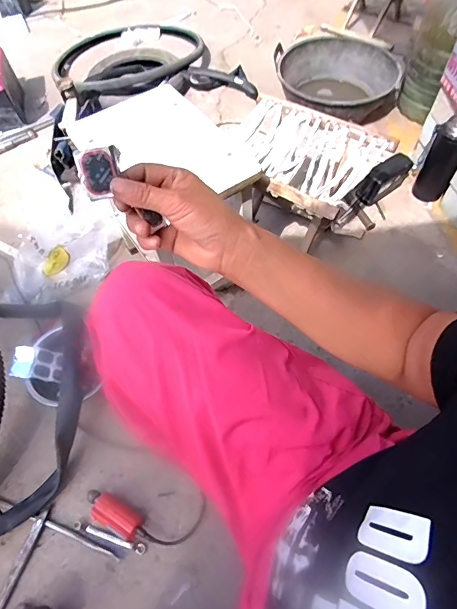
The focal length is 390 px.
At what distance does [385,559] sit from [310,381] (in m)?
0.26

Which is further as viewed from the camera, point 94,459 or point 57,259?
point 57,259

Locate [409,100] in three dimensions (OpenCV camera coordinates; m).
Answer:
(0.560, -0.633, 1.198)

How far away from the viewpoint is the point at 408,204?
1.05 metres

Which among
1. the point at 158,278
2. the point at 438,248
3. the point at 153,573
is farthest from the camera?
the point at 438,248

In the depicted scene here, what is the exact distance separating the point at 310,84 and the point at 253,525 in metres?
1.35

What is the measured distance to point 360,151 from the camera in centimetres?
78.3

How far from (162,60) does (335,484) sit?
1.60m

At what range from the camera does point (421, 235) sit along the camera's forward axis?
1.00 meters

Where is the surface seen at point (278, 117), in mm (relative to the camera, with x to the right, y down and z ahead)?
(107, -398, 825)

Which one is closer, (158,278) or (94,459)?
(158,278)

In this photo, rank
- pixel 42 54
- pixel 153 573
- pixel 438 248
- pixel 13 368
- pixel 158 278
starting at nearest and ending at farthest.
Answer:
pixel 158 278 < pixel 153 573 < pixel 13 368 < pixel 438 248 < pixel 42 54

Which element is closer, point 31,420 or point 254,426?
point 254,426

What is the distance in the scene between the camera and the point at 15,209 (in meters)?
1.14

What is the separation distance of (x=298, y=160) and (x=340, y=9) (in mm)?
1247

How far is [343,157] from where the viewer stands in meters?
0.79

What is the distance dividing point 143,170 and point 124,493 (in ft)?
2.08

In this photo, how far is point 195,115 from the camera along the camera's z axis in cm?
79.0

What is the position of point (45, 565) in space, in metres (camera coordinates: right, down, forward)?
(-0.321, 0.458, 0.683)

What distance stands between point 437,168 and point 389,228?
0.609ft

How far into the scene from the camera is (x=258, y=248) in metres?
0.35

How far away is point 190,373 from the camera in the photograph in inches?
15.43

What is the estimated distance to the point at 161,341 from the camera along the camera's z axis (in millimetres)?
383
